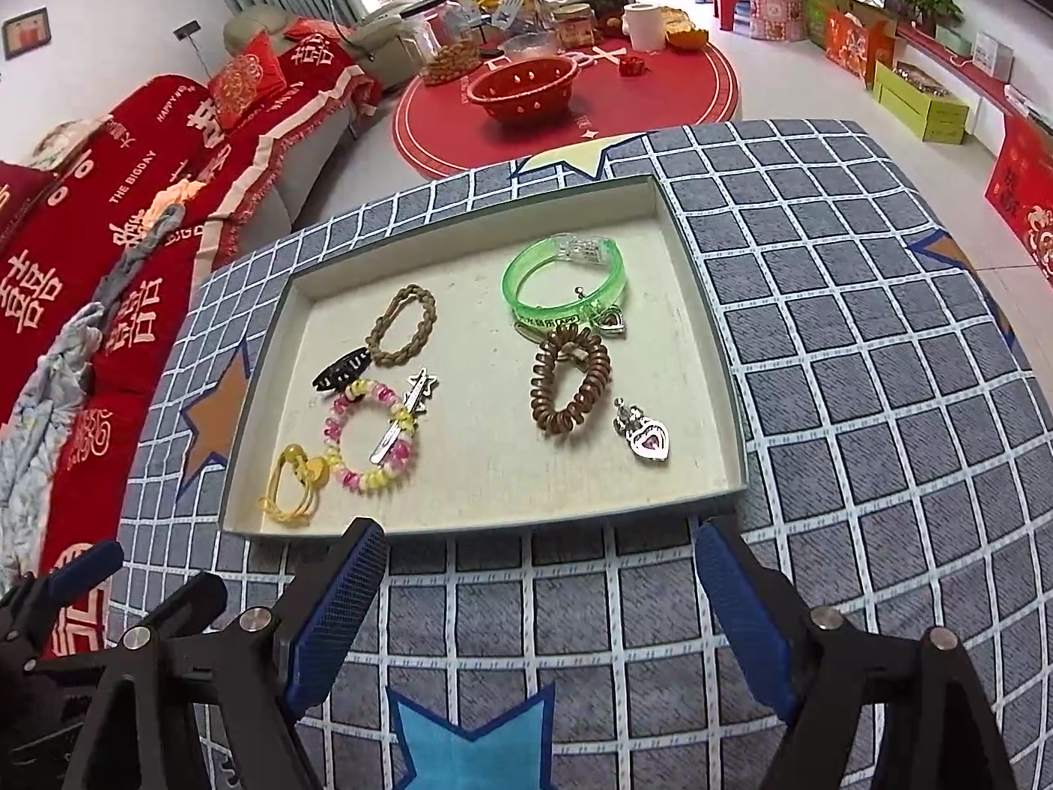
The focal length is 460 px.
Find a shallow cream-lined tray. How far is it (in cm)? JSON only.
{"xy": [483, 479], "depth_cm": 23.1}
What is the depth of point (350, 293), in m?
0.336
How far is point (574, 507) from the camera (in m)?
0.212
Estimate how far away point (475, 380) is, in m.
0.260
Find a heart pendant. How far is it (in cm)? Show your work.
Position in the image: (644, 434)
Endpoints: (614, 417), (669, 453)
Span in pixels = √((669 - 614)² + (453 - 417)²) = 66 px
Physical span ≈ 3.2 cm
Distance = focal length · physical span / span in pixels = 460 · 3.2 / 66 = 22.3 cm
